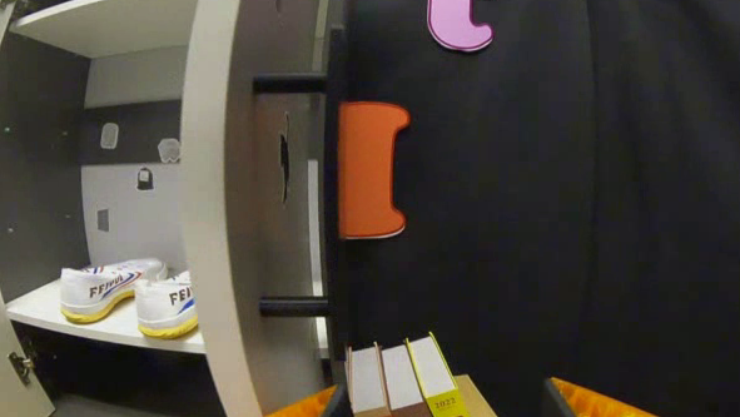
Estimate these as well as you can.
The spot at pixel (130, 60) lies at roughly 617 mm from the camera.
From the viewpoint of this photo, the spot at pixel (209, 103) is 115 mm away.
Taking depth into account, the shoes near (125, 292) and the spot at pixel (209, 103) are 518 mm apart.
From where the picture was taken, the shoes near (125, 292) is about 491 mm away.
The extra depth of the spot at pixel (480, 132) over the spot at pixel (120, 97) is 158 mm.
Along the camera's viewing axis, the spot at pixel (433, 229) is 808 mm out.
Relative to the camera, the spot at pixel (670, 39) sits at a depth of 598 mm.
